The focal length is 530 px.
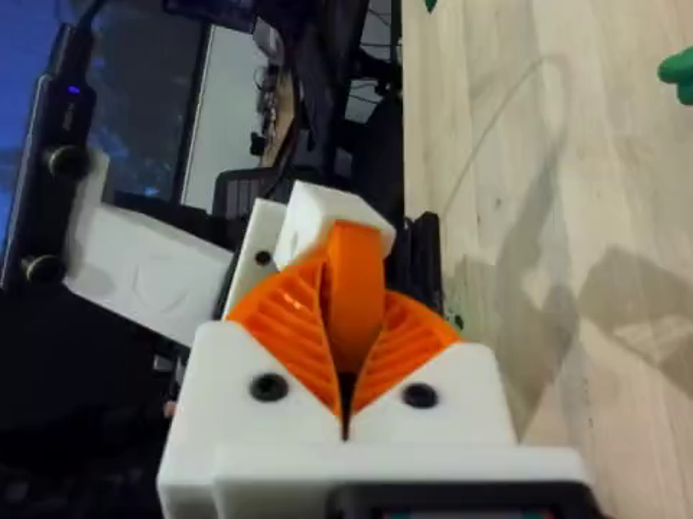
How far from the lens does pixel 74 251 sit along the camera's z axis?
29.0 cm

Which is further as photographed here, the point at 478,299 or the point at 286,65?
the point at 286,65

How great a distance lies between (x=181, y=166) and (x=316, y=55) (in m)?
1.79

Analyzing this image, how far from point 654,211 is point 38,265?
323 mm

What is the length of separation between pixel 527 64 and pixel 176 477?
0.38m

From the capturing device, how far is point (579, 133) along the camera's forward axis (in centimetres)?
33.2

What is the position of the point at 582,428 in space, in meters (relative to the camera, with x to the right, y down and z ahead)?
(0.128, 0.092, 0.293)

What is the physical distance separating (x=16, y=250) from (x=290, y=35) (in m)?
2.04

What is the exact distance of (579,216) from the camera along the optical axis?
32.0 centimetres

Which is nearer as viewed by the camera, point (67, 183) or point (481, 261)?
point (67, 183)

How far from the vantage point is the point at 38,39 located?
7.396ft

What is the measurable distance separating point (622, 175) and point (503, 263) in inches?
4.35

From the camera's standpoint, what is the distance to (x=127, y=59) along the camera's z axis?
108.03 inches

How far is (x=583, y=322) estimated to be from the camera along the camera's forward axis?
0.30 m

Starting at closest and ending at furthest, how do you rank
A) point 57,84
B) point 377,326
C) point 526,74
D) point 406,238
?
1. point 377,326
2. point 57,84
3. point 526,74
4. point 406,238

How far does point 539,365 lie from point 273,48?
2.32 metres

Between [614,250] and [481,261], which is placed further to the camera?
[481,261]

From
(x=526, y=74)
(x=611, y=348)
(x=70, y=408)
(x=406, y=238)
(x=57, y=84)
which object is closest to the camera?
(x=57, y=84)

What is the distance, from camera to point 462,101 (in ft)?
1.58

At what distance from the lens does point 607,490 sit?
0.27 meters

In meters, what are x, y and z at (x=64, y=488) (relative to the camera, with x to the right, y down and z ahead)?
(-0.588, 0.478, 1.085)

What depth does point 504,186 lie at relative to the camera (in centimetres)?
39.9

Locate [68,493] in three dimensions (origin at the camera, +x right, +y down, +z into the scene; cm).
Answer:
(-57.7, 48.8, 108.2)
